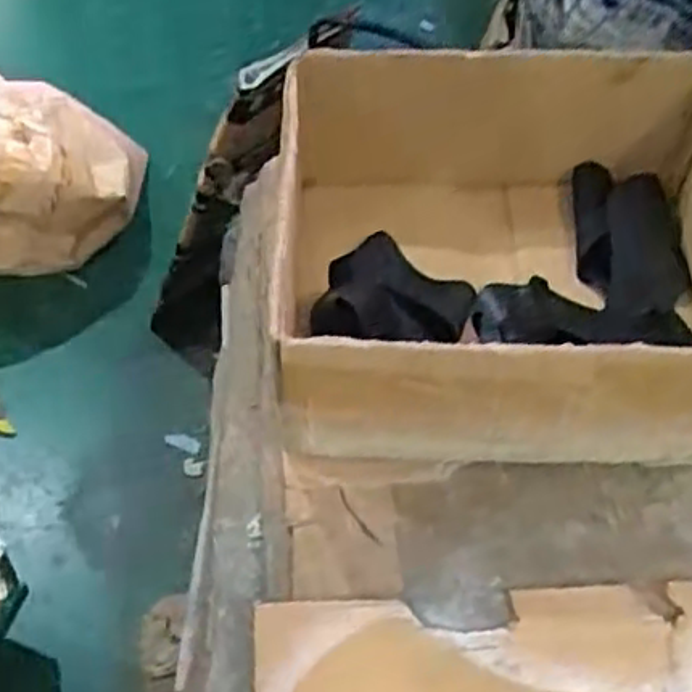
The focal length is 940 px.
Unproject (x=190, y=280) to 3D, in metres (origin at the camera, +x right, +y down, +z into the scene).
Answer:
(-0.258, -0.108, 1.549)

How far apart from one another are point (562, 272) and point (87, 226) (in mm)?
1156

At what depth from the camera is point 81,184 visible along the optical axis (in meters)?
1.575

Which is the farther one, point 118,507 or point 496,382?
point 118,507

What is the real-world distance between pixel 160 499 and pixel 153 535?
6.2cm

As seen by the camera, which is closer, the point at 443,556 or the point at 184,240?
the point at 443,556

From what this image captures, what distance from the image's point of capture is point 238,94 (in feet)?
3.896

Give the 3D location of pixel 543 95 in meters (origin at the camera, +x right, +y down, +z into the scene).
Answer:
(0.150, -0.192, 0.743)

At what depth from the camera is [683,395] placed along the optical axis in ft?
1.933

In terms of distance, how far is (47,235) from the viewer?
1693 millimetres

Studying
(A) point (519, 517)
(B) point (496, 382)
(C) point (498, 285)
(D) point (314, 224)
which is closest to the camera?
(B) point (496, 382)

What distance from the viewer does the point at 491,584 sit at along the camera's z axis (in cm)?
62.5

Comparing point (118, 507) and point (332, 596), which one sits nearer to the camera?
point (332, 596)

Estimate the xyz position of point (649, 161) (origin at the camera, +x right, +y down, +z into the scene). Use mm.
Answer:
(246, -149, 791)

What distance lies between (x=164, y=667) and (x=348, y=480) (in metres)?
0.791

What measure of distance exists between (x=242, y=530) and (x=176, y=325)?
1005 mm

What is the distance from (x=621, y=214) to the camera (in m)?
0.767

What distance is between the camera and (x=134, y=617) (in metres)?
1.396

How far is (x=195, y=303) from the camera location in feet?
5.200

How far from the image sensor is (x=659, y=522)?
0.660 m

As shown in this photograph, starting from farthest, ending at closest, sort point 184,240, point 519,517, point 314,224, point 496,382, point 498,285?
point 184,240, point 314,224, point 498,285, point 519,517, point 496,382

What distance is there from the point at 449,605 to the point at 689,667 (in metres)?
0.150

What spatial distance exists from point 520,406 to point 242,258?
308 mm
